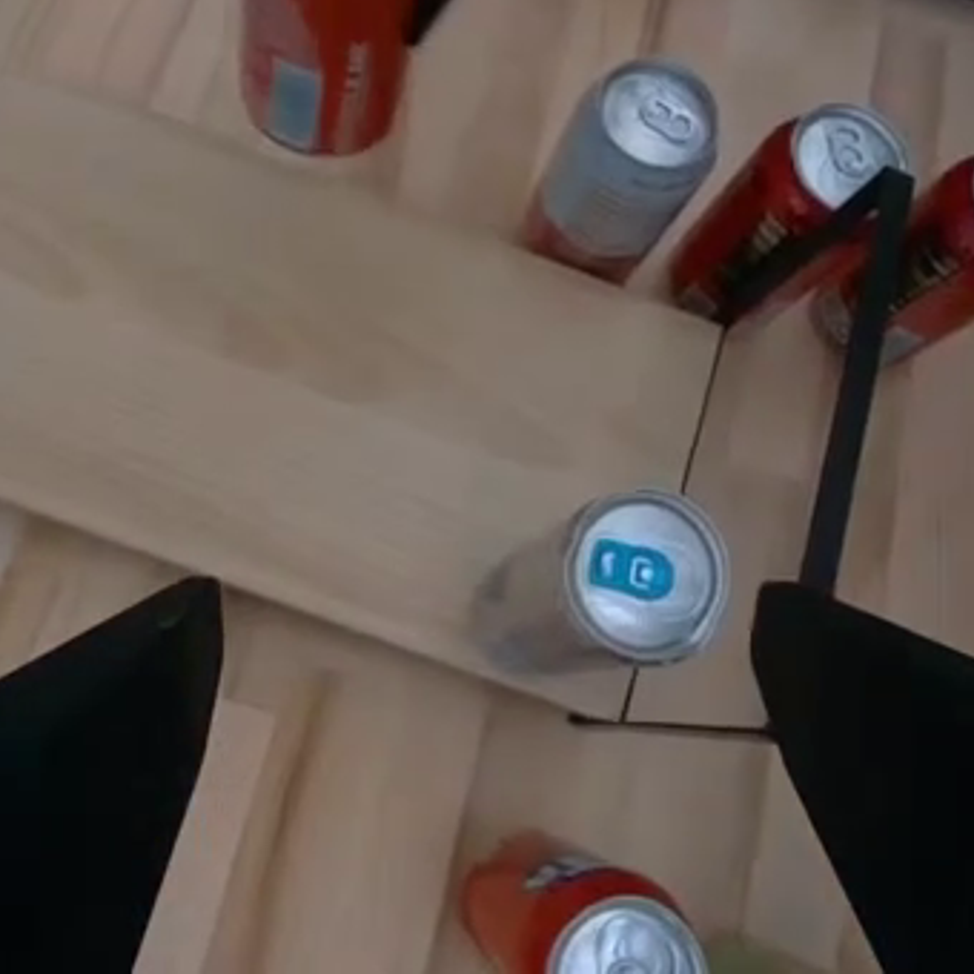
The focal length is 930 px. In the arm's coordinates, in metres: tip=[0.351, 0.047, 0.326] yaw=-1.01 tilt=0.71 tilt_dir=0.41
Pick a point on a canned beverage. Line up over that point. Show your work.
Canned beverage: at (640, 141)
Where the gripper would land: (348, 758)
Gap right in the image ~ 0.109 m
Gap up in the image ~ 0.242 m
Image right, in the arm's axes = (cos(yaw), sin(yaw)) = (cos(-1.01), sin(-1.01)) = (0.532, -0.847)
Image up, in the arm's axes = (-sin(yaw), cos(yaw)) = (0.847, 0.532)
Move = gap right * image right + gap up * image up = 0.109 * (0.532, -0.847) + 0.242 * (0.847, 0.532) = (0.263, 0.036) m
New position = tip + move = (0.351, 0.047) + (0.263, 0.036) = (0.614, 0.083) m
Length of the move = sqrt(0.263**2 + 0.036**2) = 0.265 m
Lined up before the move (within 0.02 m)? 0.265 >= 0.02, so no
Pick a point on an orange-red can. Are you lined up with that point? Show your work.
Orange-red can: at (817, 158)
Where the gripper would land: (348, 758)
Gap right in the image ~ 0.186 m
Gap up in the image ~ 0.238 m
Image right, in the arm's axes = (cos(yaw), sin(yaw)) = (cos(-1.01), sin(-1.01)) = (0.532, -0.847)
Image up, in the arm's axes = (-sin(yaw), cos(yaw)) = (0.847, 0.532)
Move = gap right * image right + gap up * image up = 0.186 * (0.532, -0.847) + 0.238 * (0.847, 0.532) = (0.301, -0.031) m
New position = tip + move = (0.351, 0.047) + (0.301, -0.031) = (0.652, 0.016) m
Length of the move = sqrt(0.301**2 + (-0.031)**2) = 0.303 m
Lined up (within 0.02 m)? 0.303 >= 0.02, so no
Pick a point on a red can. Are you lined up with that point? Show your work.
Red can: at (562, 915)
Where the gripper would land: (348, 758)
Gap right in the image ~ 0.064 m
Gap up in the image ~ -0.053 m
Image right, in the arm's axes = (cos(yaw), sin(yaw)) = (cos(-1.01), sin(-1.01)) = (0.532, -0.847)
Image up, in the arm's axes = (-sin(yaw), cos(yaw)) = (0.847, 0.532)
Move = gap right * image right + gap up * image up = 0.064 * (0.532, -0.847) + (-0.053) * (0.847, 0.532) = (-0.011, -0.082) m
New position = tip + move = (0.351, 0.047) + (-0.011, -0.082) = (0.340, -0.035) m
Length of the move = sqrt((-0.011)**2 + (-0.082)**2) = 0.083 m
Lined up (within 0.02 m)? 0.083 >= 0.02, so no
